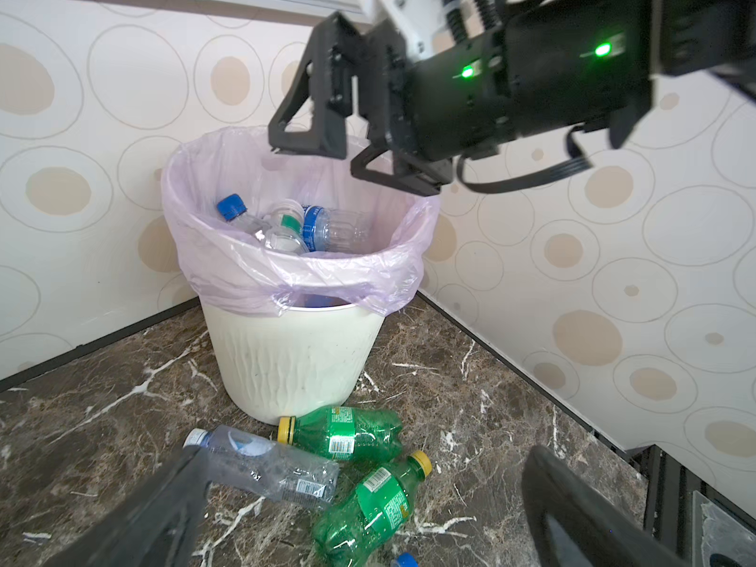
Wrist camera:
After mirroring the image top-to-bottom, is the pale lilac bag seen at (x=250, y=279) on the left or right side? Answer: left
Rotating the image by a half turn, which half holds the pale lilac bag seen at (x=250, y=279), left or right? Answer: right
